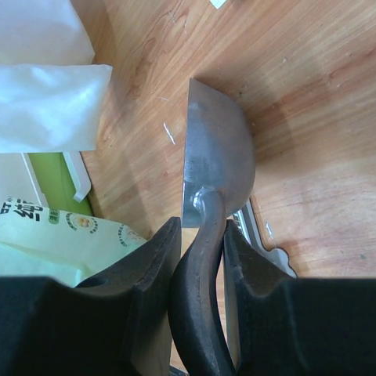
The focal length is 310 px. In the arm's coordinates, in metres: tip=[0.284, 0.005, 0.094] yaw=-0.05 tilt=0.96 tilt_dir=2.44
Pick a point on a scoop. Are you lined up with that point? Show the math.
Scoop: pixel (218, 157)
Where the gripper would land if lowered vertically: (202, 225)
Gap right in the picture ≈ -0.004 m
Gap up in the picture ≈ 0.031 m
Picture right, in the arm's axes = (cos(yaw), sin(yaw)) = (cos(-0.05), sin(-0.05)) = (0.999, -0.050)
Picture up, in the arm's axes = (-sin(yaw), cos(yaw)) = (0.050, 0.999)
Move = gap right × picture right + gap up × picture up = -0.004 × (0.999, -0.050) + 0.031 × (0.050, 0.999) = (-0.002, 0.031) m
Goal = tip + move = (0.284, 0.005) + (-0.002, 0.031) = (0.282, 0.036) m
Length of the move = √((-0.002)² + 0.031²) = 0.031 m
Lined up (within 0.02 m)? 0.031 ≥ 0.02, so no
